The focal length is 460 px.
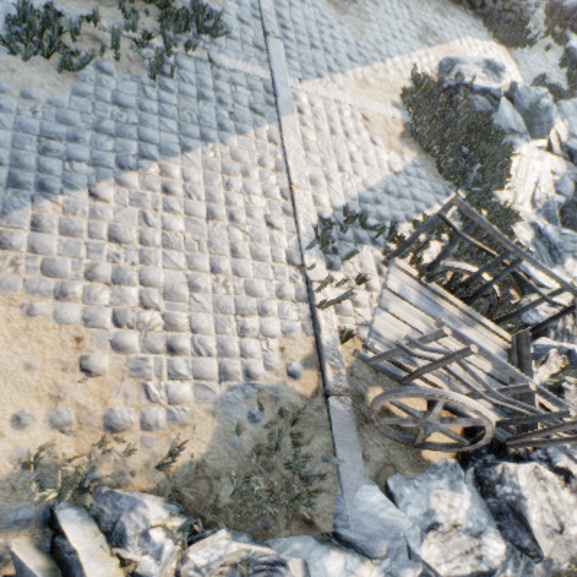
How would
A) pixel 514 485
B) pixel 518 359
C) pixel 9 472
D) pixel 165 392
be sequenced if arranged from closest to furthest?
pixel 9 472 → pixel 165 392 → pixel 514 485 → pixel 518 359

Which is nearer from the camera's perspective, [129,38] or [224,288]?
[224,288]

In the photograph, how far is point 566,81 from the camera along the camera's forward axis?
1252 centimetres

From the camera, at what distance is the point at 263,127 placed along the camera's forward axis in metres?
6.79

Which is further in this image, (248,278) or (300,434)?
(248,278)

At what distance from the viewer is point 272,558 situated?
11.9ft

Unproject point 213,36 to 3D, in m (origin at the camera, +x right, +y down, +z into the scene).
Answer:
(-1.10, -3.62, 7.36)

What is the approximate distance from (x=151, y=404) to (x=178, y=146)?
10.9ft

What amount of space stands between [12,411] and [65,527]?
1.05m

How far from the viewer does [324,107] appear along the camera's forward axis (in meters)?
7.63

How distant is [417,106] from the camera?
27.7 feet

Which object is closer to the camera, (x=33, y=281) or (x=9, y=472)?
(x=9, y=472)

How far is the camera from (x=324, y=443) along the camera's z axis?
4562 millimetres

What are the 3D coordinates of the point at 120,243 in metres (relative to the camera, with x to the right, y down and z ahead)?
(-1.73, -0.43, 4.90)

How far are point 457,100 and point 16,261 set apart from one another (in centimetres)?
743

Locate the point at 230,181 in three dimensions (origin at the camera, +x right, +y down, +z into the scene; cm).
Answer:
(-72, -128, 599)

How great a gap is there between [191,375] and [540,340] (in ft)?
16.0

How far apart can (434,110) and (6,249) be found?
7039 millimetres

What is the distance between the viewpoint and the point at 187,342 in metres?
4.58

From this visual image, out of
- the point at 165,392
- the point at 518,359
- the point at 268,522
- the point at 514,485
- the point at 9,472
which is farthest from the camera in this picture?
the point at 518,359

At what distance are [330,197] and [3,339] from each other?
433 centimetres

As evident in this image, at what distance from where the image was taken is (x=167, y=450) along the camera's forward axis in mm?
3944

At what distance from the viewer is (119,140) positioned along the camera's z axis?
563cm
